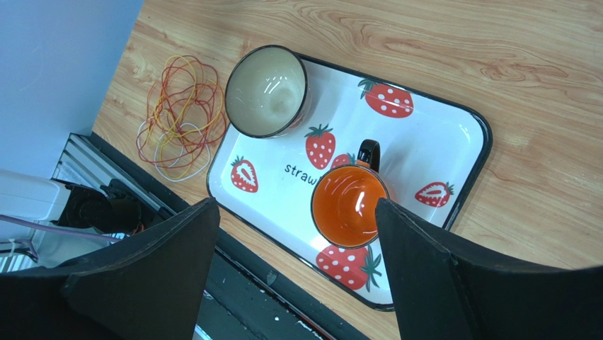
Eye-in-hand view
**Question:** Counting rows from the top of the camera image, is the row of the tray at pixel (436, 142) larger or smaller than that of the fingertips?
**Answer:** smaller

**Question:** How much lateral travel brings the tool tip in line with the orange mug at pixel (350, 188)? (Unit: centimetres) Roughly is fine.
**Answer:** right 7 centimetres

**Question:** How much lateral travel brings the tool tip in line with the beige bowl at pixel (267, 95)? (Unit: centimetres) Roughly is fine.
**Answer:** left 5 centimetres

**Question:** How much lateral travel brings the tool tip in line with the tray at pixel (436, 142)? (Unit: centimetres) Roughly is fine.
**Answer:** right 17 centimetres

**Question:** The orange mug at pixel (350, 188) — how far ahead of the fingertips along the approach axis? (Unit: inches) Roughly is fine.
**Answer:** approximately 6 inches

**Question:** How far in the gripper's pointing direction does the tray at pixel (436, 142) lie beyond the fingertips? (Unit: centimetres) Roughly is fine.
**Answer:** approximately 18 centimetres

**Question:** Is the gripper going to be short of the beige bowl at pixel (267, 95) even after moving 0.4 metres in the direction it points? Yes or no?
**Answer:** no

